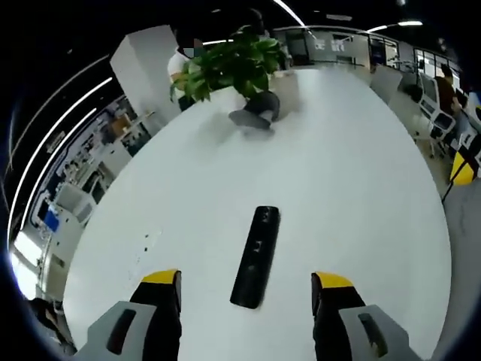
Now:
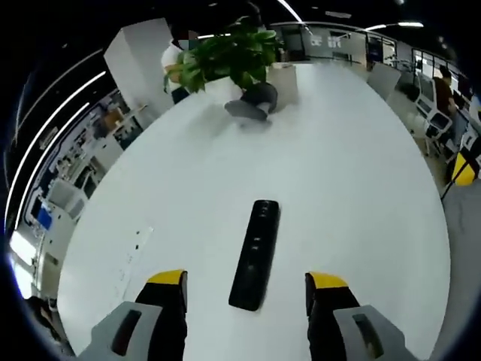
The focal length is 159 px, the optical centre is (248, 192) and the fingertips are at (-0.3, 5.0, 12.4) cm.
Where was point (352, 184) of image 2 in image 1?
[351, 189]
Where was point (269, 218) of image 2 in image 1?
[269, 223]
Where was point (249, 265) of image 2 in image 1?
[249, 266]
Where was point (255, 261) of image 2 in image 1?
[256, 262]
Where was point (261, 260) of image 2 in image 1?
[261, 261]
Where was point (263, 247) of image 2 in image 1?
[263, 249]
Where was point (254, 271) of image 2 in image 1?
[254, 271]
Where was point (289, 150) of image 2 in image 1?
[291, 157]
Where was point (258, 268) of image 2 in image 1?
[259, 268]
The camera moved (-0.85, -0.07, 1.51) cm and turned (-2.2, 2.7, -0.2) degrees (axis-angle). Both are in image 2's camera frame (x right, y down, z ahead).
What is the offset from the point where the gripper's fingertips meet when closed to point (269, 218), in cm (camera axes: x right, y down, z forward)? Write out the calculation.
Match in image 1: (269, 223)
Lens distortion: small
With the camera's turn undone = (269, 223) rotated by (2.2, -2.7, 0.2) degrees = (261, 217)
Parallax in x = 261 − 269 = -8 px, too small to triangulate
Depth by eye ≈ 21.3 cm
Right of the camera = (x − centre x) × depth ÷ focal length = (269 − 248) × 21.3 ÷ 159 = 2.8 cm
Down from the camera = (y − centre y) × depth ÷ focal length = (218 − 192) × 21.3 ÷ 159 = 3.5 cm
Offset = (right, down, depth) − fingertips = (2.8, 3.5, 21.3) − (-0.3, 5.0, 12.4) = (3.1, -1.5, 8.9) cm
Would closing now pinch that exact spot? no
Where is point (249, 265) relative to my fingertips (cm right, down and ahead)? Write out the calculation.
Match in image 1: (249, 266)
Lens distortion: small
With the camera's turn undone = (249, 266) rotated by (2.2, -2.7, 0.2) degrees = (241, 259)
Parallax in x = 241 − 249 = -8 px, too small to triangulate
Depth by eye ≈ 18.0 cm
Right of the camera ≈ 0.1 cm
Down from the camera ≈ 8.9 cm
Offset = (right, down, depth) − fingertips = (0.1, 8.9, 18.0) − (-0.3, 5.0, 12.4) = (0.4, 3.9, 5.6) cm
Would closing now pinch that exact spot? no
